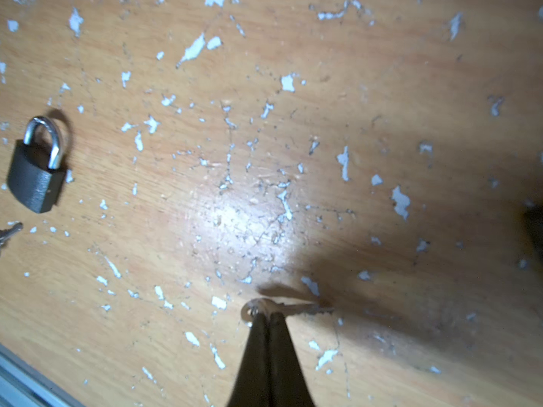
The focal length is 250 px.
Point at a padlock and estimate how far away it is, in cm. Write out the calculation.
Position in the image: (35, 179)
Edges: (28, 208), (50, 119)
Size in pixels = sqrt((50 - 28)**2 + (208 - 119)**2) = 92 px
True size ~ 5.2 cm
Distance = focal length * true size / size in pixels = 250 * 5.2 / 92 = 14.1 cm
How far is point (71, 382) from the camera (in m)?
0.182
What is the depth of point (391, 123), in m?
0.093
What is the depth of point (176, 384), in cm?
14.9
